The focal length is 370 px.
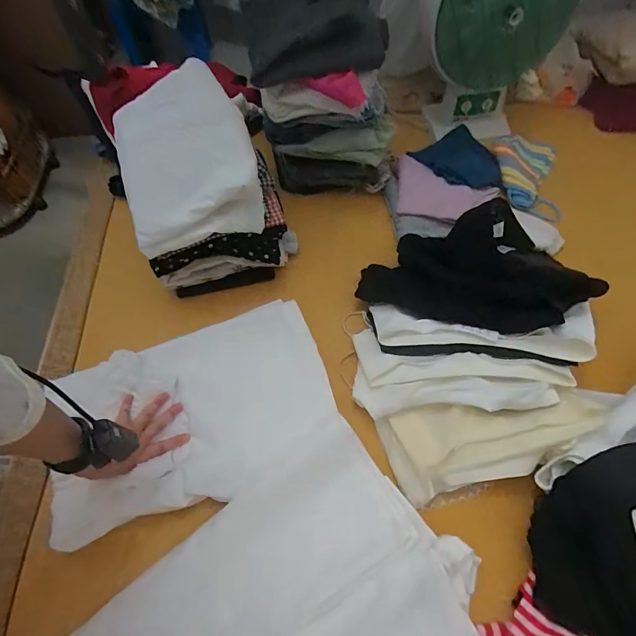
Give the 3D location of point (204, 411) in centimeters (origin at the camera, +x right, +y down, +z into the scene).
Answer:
(-18.2, 15.1, 59.7)

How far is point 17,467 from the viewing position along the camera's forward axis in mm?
544

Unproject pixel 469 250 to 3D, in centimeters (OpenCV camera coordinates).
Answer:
(27.5, -12.2, 67.5)

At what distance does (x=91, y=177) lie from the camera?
148.9cm

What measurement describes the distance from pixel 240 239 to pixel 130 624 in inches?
21.78

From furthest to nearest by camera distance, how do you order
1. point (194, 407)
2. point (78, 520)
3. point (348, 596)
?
1. point (194, 407)
2. point (78, 520)
3. point (348, 596)

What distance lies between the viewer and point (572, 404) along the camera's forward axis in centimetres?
51.7

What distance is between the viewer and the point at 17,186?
129.2 cm

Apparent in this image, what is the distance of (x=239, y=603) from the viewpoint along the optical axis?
476 mm

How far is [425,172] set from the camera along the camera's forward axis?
0.791m

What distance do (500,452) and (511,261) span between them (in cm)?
32.6

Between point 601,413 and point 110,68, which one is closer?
point 601,413

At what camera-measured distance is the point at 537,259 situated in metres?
0.635

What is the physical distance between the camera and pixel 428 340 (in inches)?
23.23

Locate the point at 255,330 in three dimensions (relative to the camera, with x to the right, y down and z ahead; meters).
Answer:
(-0.107, 0.021, 0.633)

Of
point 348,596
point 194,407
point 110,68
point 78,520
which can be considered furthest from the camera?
point 110,68

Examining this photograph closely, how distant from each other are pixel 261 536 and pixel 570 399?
474 mm

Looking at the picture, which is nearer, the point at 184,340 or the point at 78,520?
the point at 78,520

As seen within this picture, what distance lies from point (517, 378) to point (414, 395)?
147 mm

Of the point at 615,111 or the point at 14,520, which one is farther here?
the point at 615,111

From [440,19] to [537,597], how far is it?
1038 mm

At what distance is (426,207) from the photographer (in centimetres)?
79.2

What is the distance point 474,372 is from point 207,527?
1.441 feet
